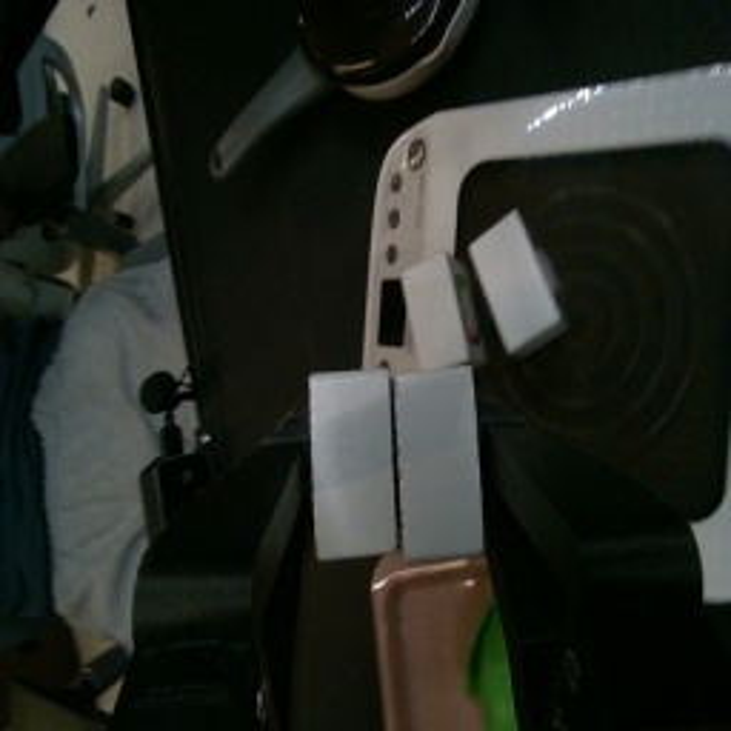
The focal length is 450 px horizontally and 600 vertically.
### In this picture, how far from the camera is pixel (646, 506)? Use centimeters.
That's 7.8 cm.

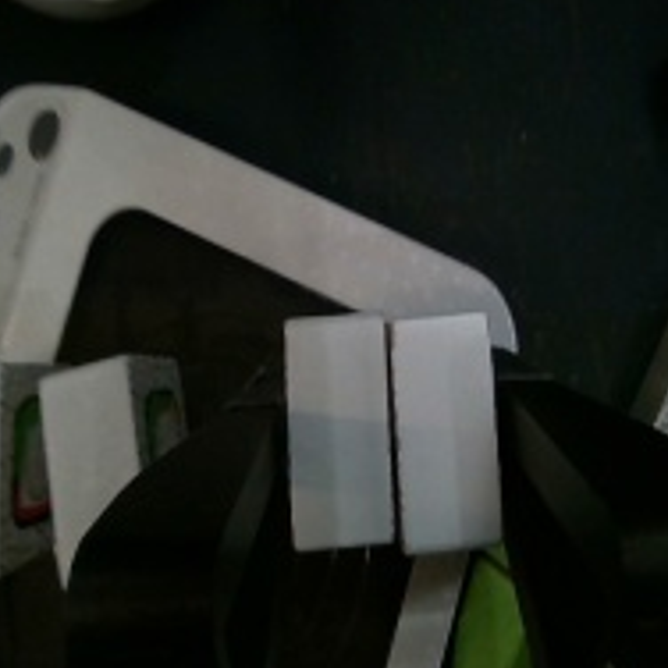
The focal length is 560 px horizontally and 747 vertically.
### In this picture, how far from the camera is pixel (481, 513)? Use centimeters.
That's 10.7 cm.

